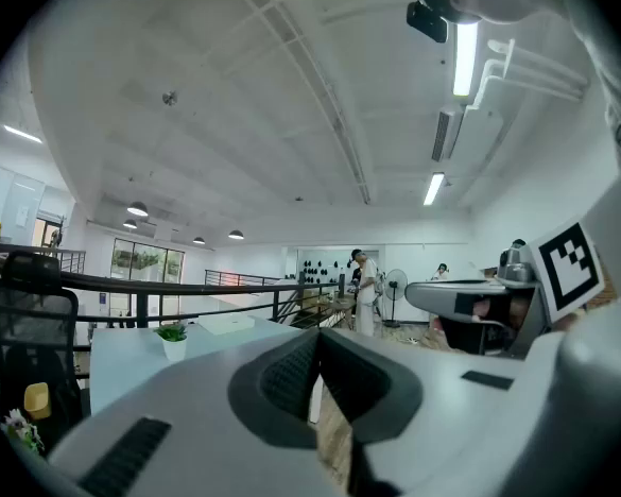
[request] Where along the depth axis is point (218, 121), counting from the camera (feet)? No need to be exact. Use a full sentence.
[reply] Measured from the camera, point (218, 121) is 7 ft away.
[request] Along the viewing direction, how far away is point (235, 268) (feet)? No need to be exact. Use a full sentence.
[reply] The picture puts point (235, 268) at a depth of 22 ft.
[request] What's the distance to point (393, 327) from the camera position (feet)? No need to be exact. Use a full sentence.
[reply] As far as I can tell, point (393, 327) is 11 ft from the camera.
[request] depth from camera for point (328, 174)
(Unit: feet) No need to be exact. Use a full sentence.
[reply] In this image, the depth of point (328, 174) is roughly 12 ft.
[request] What distance separates point (292, 146) from the camera (feet)? No need to be exact. Use a full sentence.
[reply] As far as I can tell, point (292, 146) is 9 ft from the camera.
